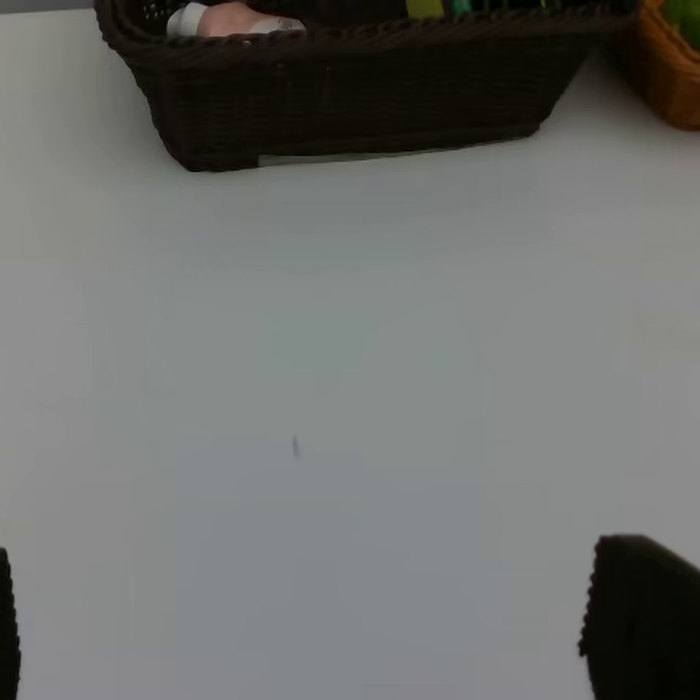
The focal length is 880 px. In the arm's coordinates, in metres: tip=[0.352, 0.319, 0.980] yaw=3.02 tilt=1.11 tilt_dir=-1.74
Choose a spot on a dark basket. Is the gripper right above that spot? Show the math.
Dark basket: at (360, 86)
Where the gripper would land: below the picture
Error right in the picture: about 0.060 m
Error up in the picture: about 0.358 m
Picture right, in the arm's axes = (cos(yaw), sin(yaw)) = (cos(3.02), sin(3.02)) = (-0.993, 0.121)
Picture up, in the arm's axes = (-sin(yaw), cos(yaw)) = (-0.121, -0.993)
Move = error right * picture right + error up * picture up = 0.060 * (-0.993, 0.121) + 0.358 * (-0.121, -0.993) = (-0.103, -0.348) m
New position = tip + move = (0.352, 0.319) + (-0.103, -0.348) = (0.249, -0.029) m
Distance to move = sqrt((-0.103)^2 + (-0.348)^2) = 0.363 m
Lined up (within 0.02 m)? 0.363 >= 0.02, so no
